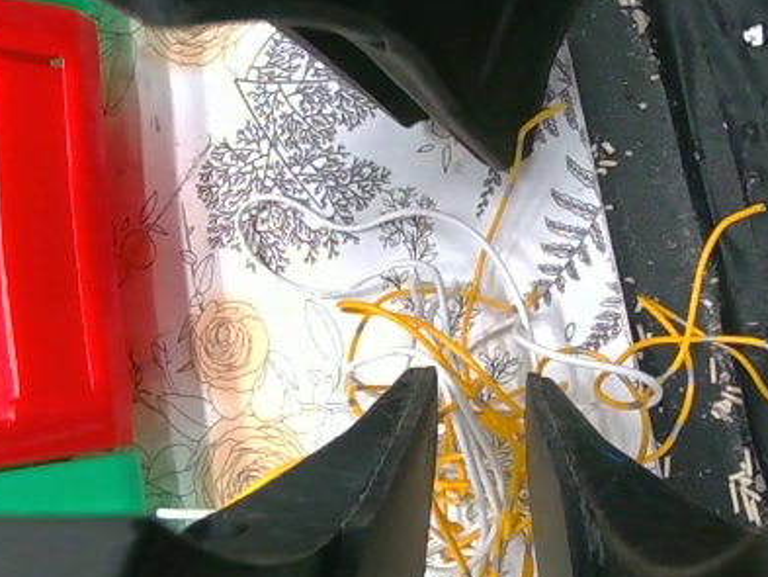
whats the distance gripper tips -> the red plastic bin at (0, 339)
About 126 mm straight-line.
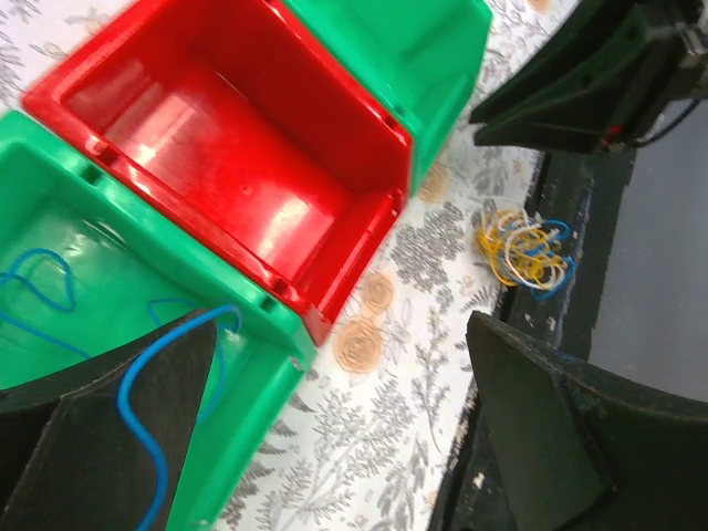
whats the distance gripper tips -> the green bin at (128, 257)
About 153 mm straight-line.
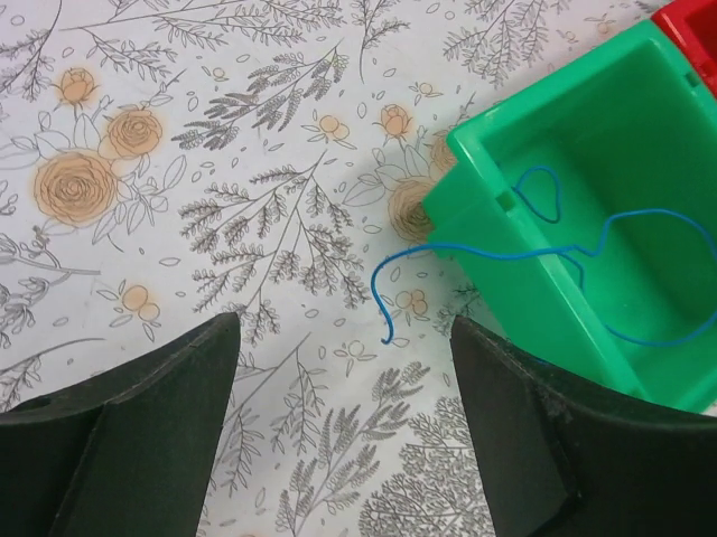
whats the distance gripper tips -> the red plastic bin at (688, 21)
About 207 mm straight-line.
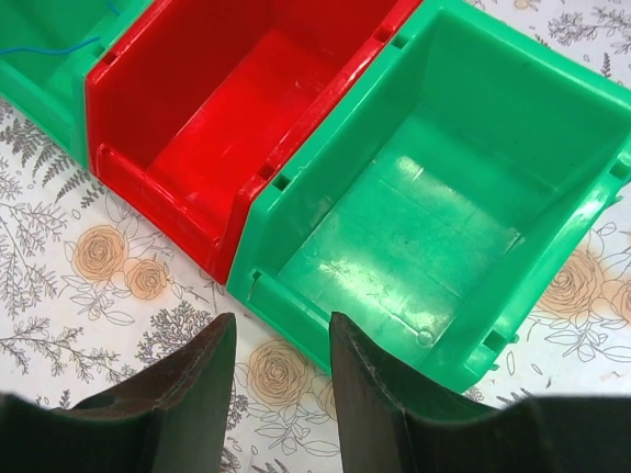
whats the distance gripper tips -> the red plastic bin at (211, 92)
About 212 mm straight-line.
